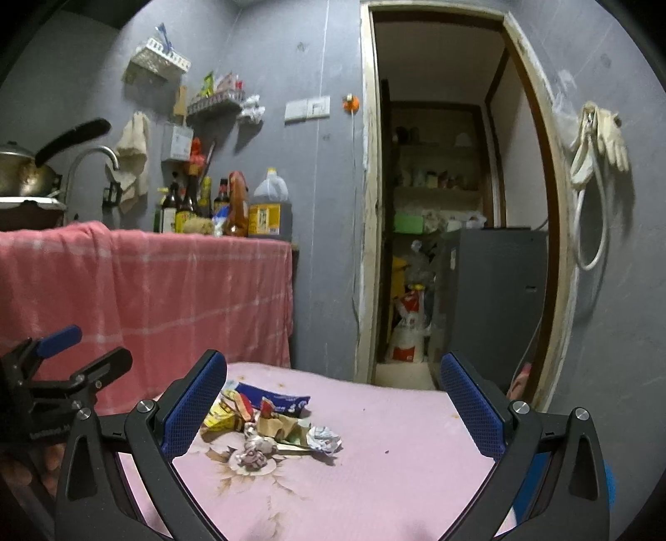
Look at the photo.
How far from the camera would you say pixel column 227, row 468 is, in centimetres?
Approximately 18.6 cm.
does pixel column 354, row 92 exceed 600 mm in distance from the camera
Yes.
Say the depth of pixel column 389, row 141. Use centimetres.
155.0 cm from the camera.
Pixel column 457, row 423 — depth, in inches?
Pixel column 457, row 423 sits about 10.5 in away.
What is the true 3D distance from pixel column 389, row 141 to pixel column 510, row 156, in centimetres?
Roughly 87.7 cm in a straight line.
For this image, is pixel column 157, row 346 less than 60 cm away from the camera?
Yes.
